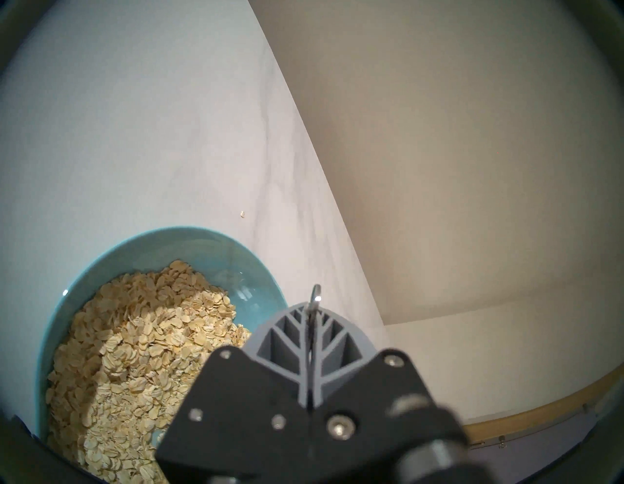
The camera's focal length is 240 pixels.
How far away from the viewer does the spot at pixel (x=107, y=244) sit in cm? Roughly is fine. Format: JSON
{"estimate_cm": 13}
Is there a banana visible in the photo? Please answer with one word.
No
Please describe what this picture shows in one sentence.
A black and grey robotic gripper is positioned beside a blue bowl of oat flakes on a white, marble-patterned surface.
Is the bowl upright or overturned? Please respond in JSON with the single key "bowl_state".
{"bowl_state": "upright"}
